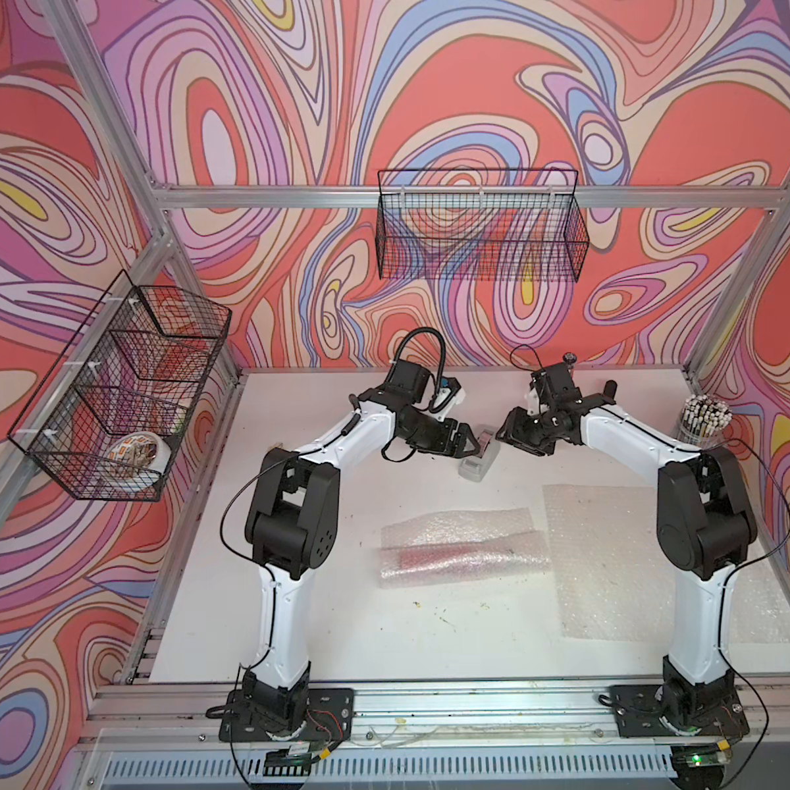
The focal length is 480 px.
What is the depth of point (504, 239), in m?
1.02
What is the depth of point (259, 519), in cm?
56.7
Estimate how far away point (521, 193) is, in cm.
89.0
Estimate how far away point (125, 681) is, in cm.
82.8
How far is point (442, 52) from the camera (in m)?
0.77
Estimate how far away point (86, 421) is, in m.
0.71
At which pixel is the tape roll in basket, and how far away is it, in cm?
(149, 450), 72.7 cm
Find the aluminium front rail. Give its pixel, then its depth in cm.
(557, 738), 73.4 cm
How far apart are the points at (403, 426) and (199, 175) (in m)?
0.61
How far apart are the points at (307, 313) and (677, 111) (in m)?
0.84
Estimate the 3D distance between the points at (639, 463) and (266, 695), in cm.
57.5
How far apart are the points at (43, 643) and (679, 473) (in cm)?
87.4
